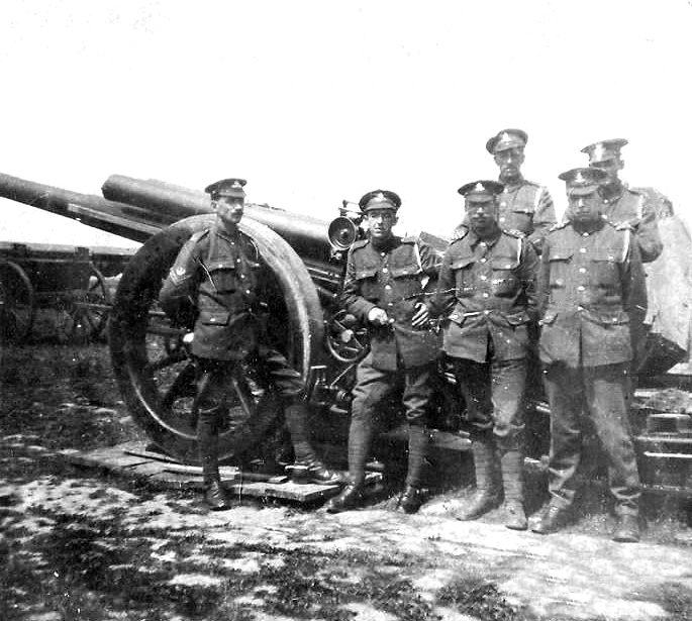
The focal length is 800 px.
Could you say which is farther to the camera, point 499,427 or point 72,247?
point 72,247

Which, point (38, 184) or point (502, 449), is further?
point (38, 184)

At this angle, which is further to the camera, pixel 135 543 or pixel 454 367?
pixel 454 367

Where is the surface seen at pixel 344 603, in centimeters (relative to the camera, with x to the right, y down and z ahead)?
(0, 111, 304)

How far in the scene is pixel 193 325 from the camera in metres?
4.96

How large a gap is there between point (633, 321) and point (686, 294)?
437 millimetres

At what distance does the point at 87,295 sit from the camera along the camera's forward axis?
11.3 meters

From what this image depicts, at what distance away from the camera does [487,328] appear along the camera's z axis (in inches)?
167

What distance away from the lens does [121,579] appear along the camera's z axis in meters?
3.28

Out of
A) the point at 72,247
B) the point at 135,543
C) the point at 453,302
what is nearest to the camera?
the point at 135,543

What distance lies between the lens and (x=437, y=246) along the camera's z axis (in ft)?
16.6

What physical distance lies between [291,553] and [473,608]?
0.97 m

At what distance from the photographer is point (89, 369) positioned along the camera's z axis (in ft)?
29.5

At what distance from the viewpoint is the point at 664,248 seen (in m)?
4.49

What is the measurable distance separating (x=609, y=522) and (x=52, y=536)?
9.11 feet

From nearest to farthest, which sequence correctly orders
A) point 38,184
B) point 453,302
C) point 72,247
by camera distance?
1. point 453,302
2. point 38,184
3. point 72,247

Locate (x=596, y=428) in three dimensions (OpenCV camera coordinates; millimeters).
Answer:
(1253, 591, 4004)

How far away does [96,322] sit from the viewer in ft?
37.8

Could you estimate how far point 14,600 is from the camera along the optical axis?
3070 mm

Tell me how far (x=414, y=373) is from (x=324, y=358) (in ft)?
2.42

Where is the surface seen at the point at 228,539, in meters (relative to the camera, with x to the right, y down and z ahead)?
(-0.56, 1.10, 3.83)

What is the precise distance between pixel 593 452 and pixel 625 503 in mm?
333

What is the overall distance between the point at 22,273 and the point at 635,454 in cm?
891
